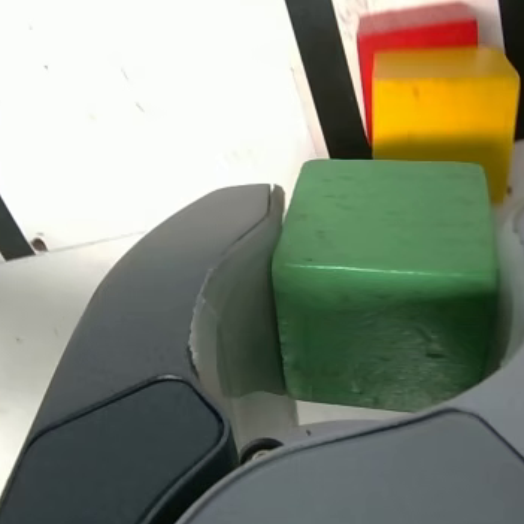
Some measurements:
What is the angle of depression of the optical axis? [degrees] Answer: approx. 56 degrees
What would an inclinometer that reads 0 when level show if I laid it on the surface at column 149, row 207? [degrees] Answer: approx. 0 degrees
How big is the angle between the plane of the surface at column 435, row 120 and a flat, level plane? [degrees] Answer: approx. 2 degrees
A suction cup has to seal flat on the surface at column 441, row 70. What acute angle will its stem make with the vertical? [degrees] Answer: approx. 88 degrees
